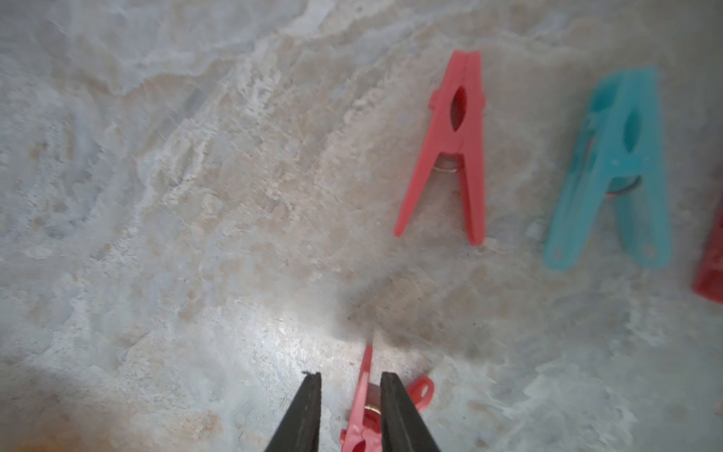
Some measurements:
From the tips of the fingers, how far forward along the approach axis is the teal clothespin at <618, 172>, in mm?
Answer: About 12 mm.
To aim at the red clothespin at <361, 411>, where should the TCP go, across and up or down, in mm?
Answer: Right 4 mm and down 18 mm.
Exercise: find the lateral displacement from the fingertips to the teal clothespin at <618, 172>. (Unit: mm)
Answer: Right 77 mm.
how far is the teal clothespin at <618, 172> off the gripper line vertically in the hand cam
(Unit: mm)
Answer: Up 71 mm.
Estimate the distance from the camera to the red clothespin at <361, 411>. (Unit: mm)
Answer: About 104 mm.
